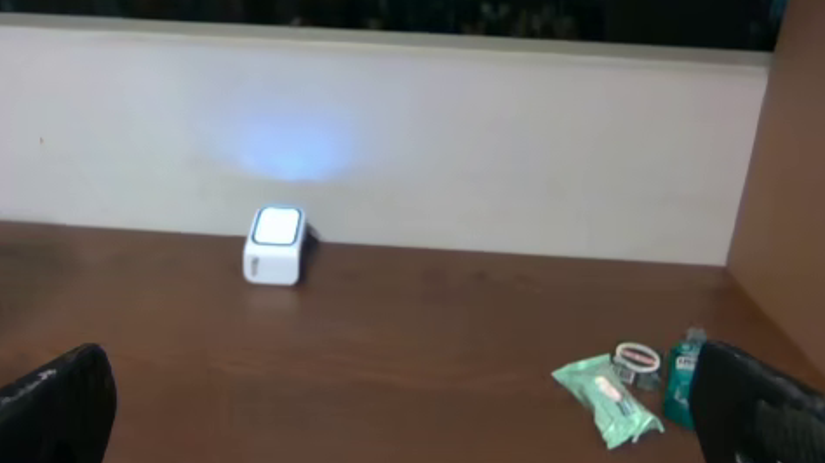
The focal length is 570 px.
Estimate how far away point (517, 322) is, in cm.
85.1
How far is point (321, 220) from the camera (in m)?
1.02
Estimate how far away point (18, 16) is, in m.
0.93
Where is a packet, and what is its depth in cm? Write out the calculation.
Location: (622, 418)
Opposite edges: (578, 361), (637, 439)
Apparent span = sqrt((637 - 578)^2 + (439 - 361)^2) = 98 px
True span ≈ 11.3 cm
Depth = focal length * true span / apparent span = 570 * 11.3 / 98 = 65.7 cm
